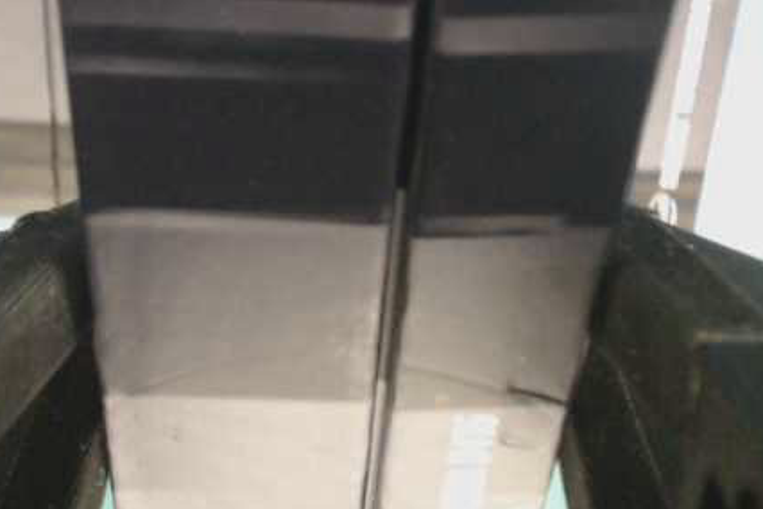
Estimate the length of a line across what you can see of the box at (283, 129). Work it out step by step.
Physical span: about 3.1 cm
Opposite edges: (76, 129), (403, 129)
Apparent span = 403 - 76 = 327 px
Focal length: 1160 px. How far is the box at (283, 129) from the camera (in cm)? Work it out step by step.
Distance from the camera = focal length * physical span / apparent span = 1160 * 3.1 / 327 = 11.0 cm
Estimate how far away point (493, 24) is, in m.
0.101
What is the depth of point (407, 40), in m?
0.103
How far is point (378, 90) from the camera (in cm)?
10.6
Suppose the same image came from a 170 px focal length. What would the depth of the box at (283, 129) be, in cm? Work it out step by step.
Distance from the camera = focal length * physical span / apparent span = 170 * 3.1 / 327 = 1.6 cm
